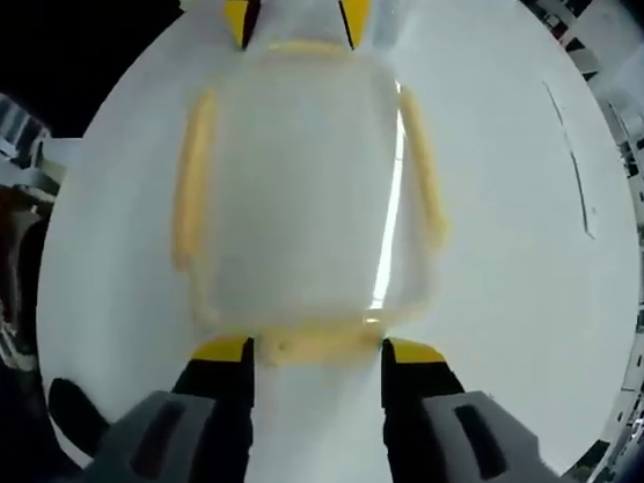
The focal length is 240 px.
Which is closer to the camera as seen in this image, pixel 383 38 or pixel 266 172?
pixel 266 172

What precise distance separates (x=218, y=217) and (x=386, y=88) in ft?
0.518

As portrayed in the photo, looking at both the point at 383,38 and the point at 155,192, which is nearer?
the point at 155,192

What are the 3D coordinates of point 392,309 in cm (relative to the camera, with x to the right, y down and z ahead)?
(4.0, 3.9, 13.3)

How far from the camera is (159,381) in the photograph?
111 millimetres

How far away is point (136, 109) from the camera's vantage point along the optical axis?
141 mm

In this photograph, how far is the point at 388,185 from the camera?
0.480 ft

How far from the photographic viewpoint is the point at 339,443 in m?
0.115

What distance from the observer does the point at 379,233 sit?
0.140 m

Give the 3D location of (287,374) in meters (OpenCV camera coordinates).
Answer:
(-0.019, 0.075, 0.122)

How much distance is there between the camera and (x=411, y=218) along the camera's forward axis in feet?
0.472

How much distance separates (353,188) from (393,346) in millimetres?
92

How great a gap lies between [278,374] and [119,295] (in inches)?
4.56

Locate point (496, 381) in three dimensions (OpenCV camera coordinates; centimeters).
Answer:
(13.6, 11.0, 13.0)

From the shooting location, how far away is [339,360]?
126 mm

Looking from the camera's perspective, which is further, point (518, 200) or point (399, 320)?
point (518, 200)

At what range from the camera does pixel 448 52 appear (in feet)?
0.614

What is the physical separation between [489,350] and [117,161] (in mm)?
314

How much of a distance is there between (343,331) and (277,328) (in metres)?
0.036

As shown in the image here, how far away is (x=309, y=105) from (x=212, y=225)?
104 mm

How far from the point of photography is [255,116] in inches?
5.78
